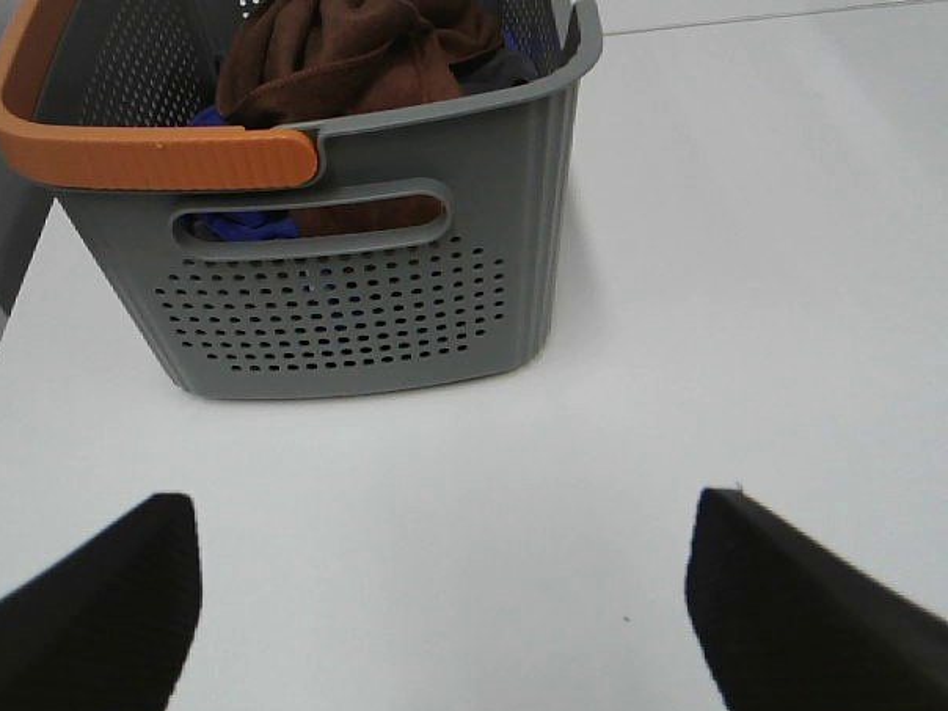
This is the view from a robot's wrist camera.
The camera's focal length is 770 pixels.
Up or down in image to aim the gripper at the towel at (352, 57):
up
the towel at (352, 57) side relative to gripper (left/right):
left
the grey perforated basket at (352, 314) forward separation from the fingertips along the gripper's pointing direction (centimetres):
26.9
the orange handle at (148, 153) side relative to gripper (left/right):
left
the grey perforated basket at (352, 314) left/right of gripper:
left
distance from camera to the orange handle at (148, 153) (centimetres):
30.3
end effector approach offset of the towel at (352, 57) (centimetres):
34.3
